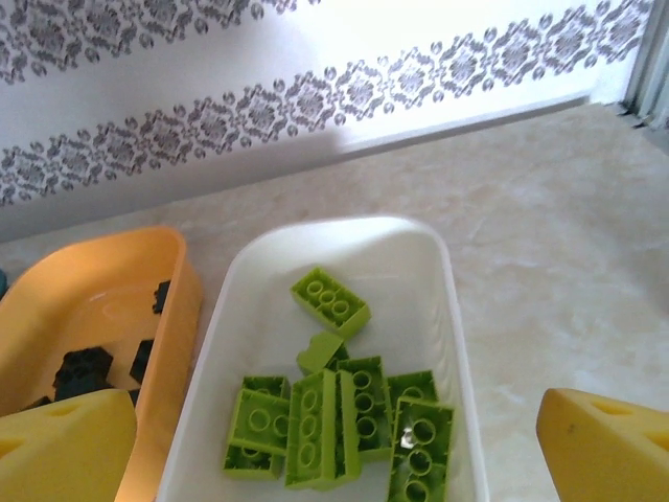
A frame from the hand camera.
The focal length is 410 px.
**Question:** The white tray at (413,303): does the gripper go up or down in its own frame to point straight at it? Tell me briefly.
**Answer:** You'd move down.

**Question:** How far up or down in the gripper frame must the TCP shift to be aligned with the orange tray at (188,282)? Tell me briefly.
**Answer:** It's 10.0 centimeters down.

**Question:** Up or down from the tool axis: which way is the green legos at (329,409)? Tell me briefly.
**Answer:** It's down.

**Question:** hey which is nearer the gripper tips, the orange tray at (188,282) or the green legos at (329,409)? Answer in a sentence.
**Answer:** Relative to the fingertips, the closer of the orange tray at (188,282) and the green legos at (329,409) is the green legos.

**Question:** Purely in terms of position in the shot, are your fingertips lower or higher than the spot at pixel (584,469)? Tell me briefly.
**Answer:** In the shot, the fingertips appear higher than the spot at pixel (584,469).

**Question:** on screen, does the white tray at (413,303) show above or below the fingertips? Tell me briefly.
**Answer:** The white tray at (413,303) appears above the fingertips in the photo.

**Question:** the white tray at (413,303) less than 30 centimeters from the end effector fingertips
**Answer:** Yes

